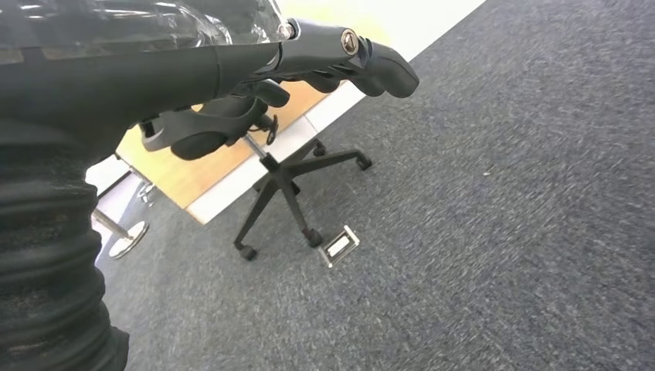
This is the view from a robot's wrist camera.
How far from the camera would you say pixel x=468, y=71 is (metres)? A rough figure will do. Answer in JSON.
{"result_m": 0.76}
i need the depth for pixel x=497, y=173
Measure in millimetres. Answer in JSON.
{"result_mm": 548}
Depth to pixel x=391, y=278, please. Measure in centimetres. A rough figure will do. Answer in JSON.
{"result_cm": 52}
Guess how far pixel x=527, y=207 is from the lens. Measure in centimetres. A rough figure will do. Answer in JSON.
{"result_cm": 48}
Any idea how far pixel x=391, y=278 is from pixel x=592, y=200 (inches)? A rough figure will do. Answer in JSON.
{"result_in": 12}
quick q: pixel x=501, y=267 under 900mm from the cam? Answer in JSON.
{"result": true}
